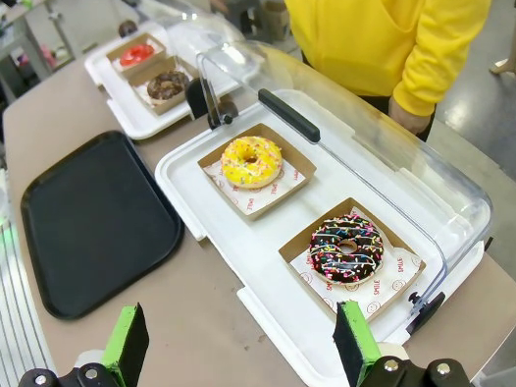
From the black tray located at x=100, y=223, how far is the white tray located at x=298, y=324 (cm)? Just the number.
36.3
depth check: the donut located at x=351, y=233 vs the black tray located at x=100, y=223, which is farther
black tray
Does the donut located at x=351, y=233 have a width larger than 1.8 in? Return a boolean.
true
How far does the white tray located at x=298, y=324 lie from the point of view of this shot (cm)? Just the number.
41.4
